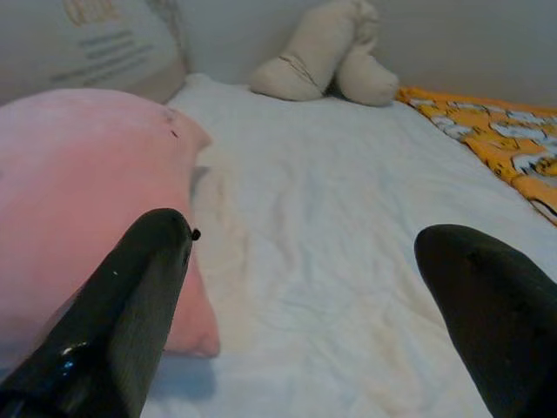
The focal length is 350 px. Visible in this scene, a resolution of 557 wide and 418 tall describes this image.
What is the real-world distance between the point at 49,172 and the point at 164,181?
87 millimetres

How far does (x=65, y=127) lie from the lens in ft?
1.017

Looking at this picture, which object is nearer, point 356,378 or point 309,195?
point 356,378

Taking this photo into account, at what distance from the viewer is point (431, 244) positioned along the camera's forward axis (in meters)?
0.097

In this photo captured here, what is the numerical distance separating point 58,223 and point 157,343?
0.192 meters

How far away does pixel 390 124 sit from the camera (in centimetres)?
98.4

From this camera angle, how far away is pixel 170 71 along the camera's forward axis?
1.003 metres

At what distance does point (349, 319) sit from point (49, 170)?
28.1 cm

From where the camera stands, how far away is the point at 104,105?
1.248 ft

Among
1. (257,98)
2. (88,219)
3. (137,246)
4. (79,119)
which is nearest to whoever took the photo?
(137,246)

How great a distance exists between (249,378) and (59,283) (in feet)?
0.506

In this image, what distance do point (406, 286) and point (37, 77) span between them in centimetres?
58.0

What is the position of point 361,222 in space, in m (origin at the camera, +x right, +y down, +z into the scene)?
(0.118, 0.021, 0.505)

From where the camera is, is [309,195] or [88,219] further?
[309,195]

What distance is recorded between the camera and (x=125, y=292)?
0.064 metres

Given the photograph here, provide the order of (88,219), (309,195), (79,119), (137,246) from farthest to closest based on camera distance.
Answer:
1. (309,195)
2. (79,119)
3. (88,219)
4. (137,246)

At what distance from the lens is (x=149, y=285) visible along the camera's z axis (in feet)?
0.237

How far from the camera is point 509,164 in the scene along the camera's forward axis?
0.770m

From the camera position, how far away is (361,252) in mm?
441

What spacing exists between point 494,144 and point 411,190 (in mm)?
426

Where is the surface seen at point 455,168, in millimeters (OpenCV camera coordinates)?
(368, -82, 738)

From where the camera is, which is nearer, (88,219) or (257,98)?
(88,219)

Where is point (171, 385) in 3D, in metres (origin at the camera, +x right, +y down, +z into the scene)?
(-0.081, 0.133, 0.268)
